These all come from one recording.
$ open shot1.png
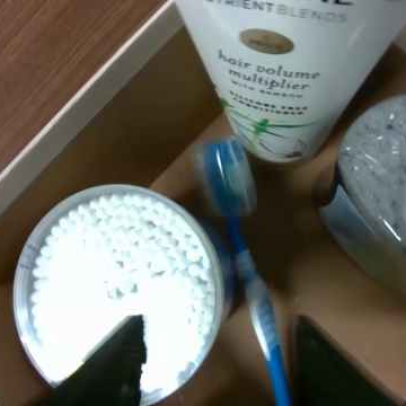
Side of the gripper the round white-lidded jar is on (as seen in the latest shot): left
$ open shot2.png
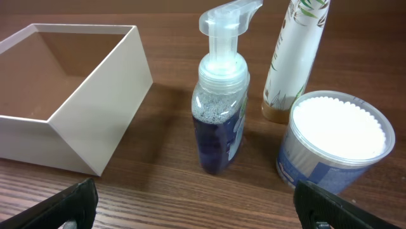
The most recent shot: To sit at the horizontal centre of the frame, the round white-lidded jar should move left.
